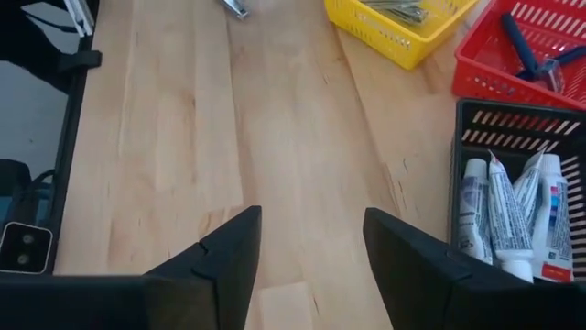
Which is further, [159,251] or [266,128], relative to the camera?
[266,128]

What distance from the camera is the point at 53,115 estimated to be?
371mm

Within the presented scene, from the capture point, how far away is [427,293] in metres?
0.067

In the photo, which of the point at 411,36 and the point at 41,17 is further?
the point at 41,17

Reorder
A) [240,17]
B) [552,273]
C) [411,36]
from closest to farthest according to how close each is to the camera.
[552,273]
[411,36]
[240,17]

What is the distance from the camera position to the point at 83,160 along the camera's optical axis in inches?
13.21

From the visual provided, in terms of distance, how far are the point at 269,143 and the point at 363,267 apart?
151mm

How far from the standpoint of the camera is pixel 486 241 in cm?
21.9

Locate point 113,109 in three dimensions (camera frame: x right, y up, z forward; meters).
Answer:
(-0.218, 0.070, 0.362)

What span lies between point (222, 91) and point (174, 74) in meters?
0.075

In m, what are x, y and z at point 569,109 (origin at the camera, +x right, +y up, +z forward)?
(0.213, 0.044, 0.225)

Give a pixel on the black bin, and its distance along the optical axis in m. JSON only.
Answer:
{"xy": [476, 120], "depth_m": 0.250}

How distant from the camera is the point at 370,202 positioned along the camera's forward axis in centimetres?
27.2

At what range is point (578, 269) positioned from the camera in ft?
0.714

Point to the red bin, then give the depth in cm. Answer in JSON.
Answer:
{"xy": [526, 68], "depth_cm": 28.8}

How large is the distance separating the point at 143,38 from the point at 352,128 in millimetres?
318

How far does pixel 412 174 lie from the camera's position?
27.8 cm

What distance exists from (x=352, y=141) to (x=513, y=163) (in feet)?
0.473

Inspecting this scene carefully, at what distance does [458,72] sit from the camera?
10.72 inches
